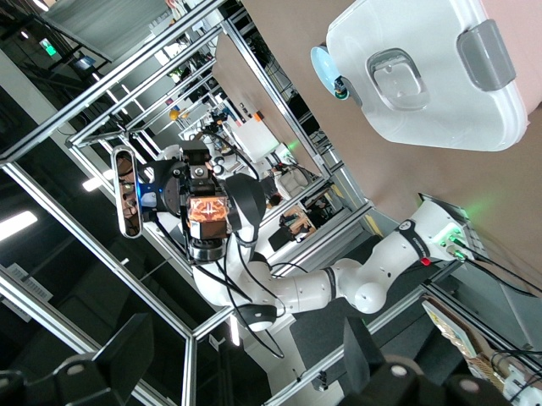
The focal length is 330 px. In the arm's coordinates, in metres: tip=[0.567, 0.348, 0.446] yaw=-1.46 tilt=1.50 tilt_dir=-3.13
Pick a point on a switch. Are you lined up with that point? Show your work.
Switch: at (209, 216)
Spot straight below the gripper: right of the image
Gap right in the image ≈ -0.077 m
Gap up in the image ≈ -0.242 m
Image right, in the arm's axes = (cos(yaw), sin(yaw)) = (cos(-1.46), sin(-1.46)) = (0.111, -0.994)
Image up, in the arm's axes = (-sin(yaw), cos(yaw)) = (0.994, 0.111)
Move = gap right × image right + gap up × image up = -0.077 × (0.111, -0.994) + (-0.242) × (0.994, 0.111) = (-0.249, 0.050) m
Goal = tip + move = (0.567, 0.348) + (-0.249, 0.050) = (0.318, 0.398) m
Length of the move = √((-0.249)² + 0.050²) = 0.254 m
Lined up (within 0.02 m)? 0.254 ≥ 0.02, so no
